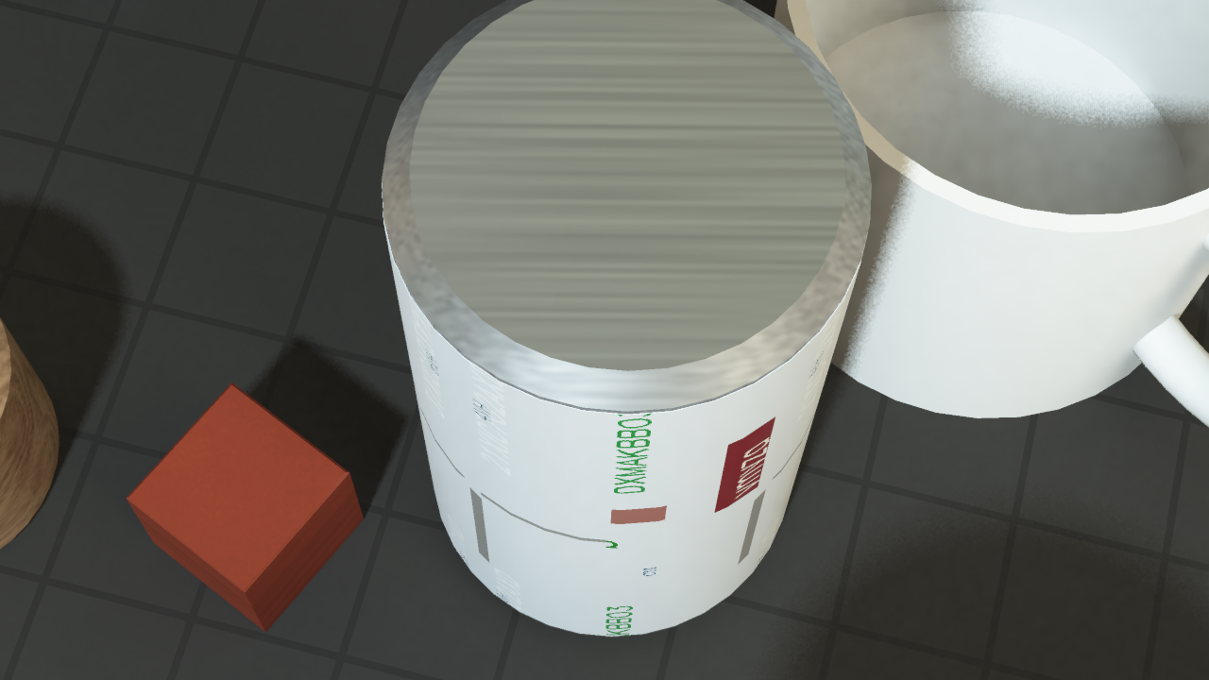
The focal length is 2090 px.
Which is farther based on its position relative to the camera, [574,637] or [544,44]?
[574,637]

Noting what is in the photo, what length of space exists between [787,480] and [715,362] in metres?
0.08

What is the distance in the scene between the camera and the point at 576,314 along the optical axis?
10.61 inches

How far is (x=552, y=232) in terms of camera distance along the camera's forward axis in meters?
0.27

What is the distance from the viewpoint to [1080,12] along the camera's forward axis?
41.5 cm

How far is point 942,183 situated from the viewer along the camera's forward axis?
324 mm

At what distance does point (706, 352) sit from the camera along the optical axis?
0.27 metres

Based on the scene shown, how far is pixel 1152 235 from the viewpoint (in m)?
0.33

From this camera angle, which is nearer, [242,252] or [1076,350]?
[1076,350]

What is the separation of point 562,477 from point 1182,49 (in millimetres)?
171

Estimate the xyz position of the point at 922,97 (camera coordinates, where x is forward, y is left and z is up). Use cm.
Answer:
(41.7, -6.3, 4.8)

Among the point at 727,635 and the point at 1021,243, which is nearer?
the point at 1021,243

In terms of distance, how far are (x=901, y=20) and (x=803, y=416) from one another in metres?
0.14

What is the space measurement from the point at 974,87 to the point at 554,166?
0.16 meters

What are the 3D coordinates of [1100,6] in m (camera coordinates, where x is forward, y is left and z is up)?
(0.409, -0.097, 0.065)

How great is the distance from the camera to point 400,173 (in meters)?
0.28

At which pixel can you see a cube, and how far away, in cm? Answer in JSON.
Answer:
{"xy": [247, 506], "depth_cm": 35.8}

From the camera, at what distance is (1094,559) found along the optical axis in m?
0.39
